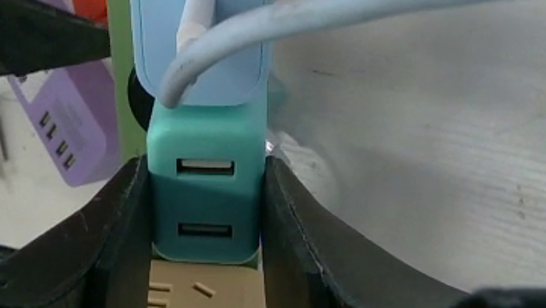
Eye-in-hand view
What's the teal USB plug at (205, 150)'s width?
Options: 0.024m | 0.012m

0.024m

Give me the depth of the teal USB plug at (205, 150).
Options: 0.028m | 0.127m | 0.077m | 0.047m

0.127m

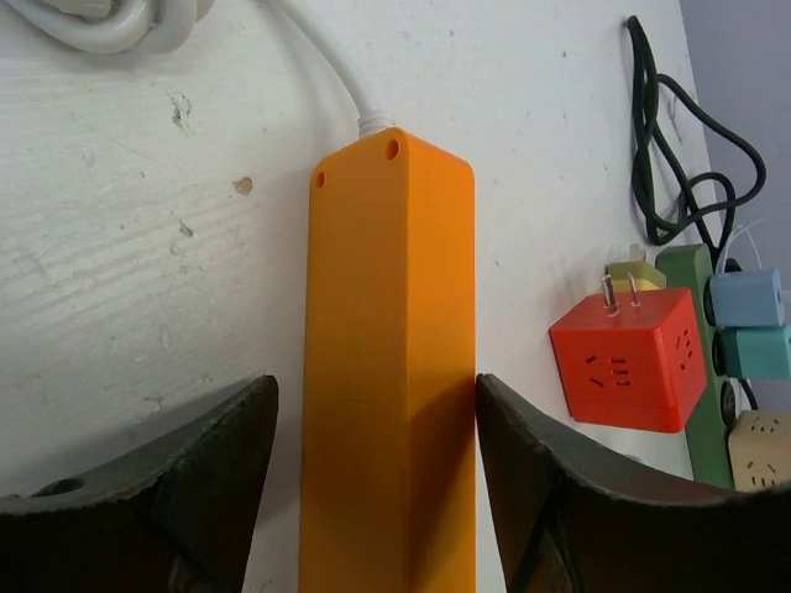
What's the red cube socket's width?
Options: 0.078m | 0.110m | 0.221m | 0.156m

0.078m

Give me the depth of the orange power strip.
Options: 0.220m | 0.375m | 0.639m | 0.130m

0.130m

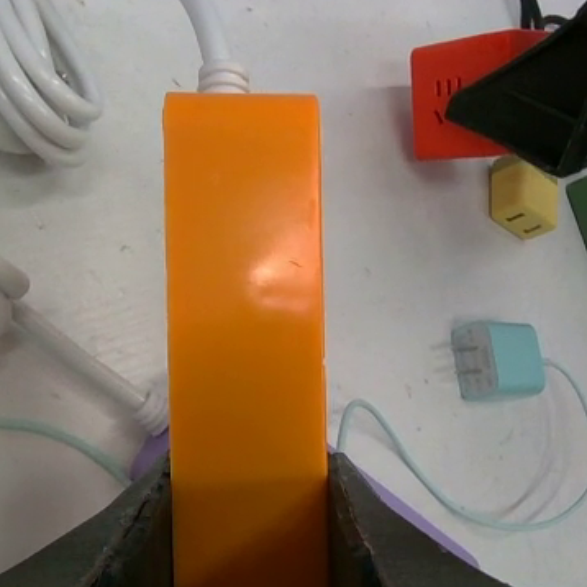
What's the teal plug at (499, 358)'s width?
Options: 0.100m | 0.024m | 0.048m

0.048m

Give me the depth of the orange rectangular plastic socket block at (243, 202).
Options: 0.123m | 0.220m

0.123m

